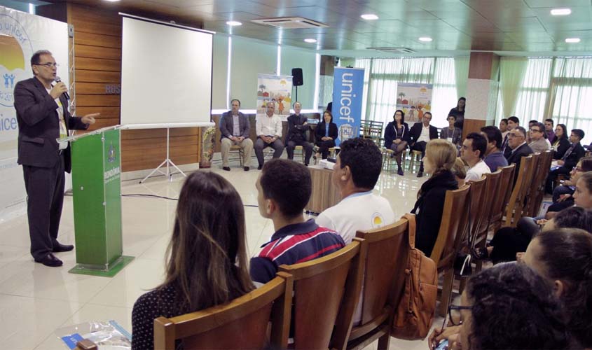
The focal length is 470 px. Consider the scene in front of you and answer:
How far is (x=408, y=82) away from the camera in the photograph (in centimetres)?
1139

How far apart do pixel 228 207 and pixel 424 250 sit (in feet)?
6.11

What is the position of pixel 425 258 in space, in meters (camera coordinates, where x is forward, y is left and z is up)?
(2.02, -0.55, -0.36)

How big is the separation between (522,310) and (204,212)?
2.58 feet

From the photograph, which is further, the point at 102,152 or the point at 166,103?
the point at 166,103

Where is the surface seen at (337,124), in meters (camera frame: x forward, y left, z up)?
(9.80, -0.85, 1.05)

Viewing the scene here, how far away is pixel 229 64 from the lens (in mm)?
10523

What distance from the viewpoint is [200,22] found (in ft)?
26.4

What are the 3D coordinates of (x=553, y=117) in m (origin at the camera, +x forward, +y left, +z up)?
(11.30, -6.13, 1.36)

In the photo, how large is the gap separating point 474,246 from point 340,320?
2.01m

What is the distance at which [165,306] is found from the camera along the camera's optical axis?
4.18 ft

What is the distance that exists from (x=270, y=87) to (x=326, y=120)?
1.36m

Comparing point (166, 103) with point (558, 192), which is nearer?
point (558, 192)

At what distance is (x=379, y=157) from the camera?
2.36m

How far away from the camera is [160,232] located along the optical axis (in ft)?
15.6

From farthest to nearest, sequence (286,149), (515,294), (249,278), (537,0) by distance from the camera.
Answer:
(286,149)
(537,0)
(249,278)
(515,294)

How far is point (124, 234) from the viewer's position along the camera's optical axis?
460 centimetres

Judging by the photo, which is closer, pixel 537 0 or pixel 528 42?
pixel 537 0

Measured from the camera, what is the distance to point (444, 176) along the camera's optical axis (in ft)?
9.60

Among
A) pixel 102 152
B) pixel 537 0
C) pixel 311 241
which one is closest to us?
pixel 311 241

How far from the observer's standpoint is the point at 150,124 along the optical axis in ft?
23.4

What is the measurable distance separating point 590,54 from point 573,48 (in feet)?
4.91

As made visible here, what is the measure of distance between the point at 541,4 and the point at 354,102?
15.5ft
